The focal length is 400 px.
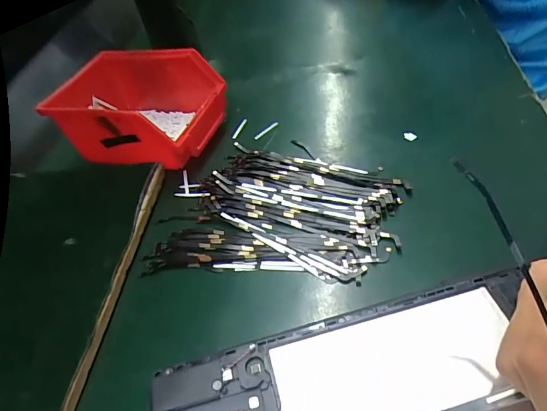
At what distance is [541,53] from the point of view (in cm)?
68.2

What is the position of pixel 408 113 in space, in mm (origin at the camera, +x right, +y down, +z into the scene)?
(138, -95, 412)

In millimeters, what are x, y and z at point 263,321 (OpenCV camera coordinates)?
(-7, 77, 265)

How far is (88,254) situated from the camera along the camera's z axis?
310 mm

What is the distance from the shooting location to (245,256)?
0.990ft

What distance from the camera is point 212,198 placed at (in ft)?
1.12

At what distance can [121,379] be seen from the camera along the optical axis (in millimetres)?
249

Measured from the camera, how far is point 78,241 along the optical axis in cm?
32.1

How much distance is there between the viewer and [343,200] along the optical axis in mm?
322

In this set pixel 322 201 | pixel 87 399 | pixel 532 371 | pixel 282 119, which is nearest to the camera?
pixel 532 371

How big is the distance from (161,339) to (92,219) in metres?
0.13

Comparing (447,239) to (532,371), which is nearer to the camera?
(532,371)

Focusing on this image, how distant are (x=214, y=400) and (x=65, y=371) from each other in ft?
0.35

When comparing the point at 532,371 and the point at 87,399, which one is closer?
the point at 532,371

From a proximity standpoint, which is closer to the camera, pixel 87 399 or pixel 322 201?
pixel 87 399

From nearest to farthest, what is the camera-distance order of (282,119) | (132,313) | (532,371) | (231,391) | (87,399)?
1. (532,371)
2. (231,391)
3. (87,399)
4. (132,313)
5. (282,119)

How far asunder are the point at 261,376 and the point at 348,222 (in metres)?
0.14

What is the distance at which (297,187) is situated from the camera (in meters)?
0.34

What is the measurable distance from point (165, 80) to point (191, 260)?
0.668 feet

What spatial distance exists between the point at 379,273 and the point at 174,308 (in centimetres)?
14.5

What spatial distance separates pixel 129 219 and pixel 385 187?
20.8 cm

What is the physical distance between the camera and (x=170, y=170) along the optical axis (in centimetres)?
37.3

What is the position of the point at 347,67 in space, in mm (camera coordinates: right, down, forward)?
(84, -157, 456)
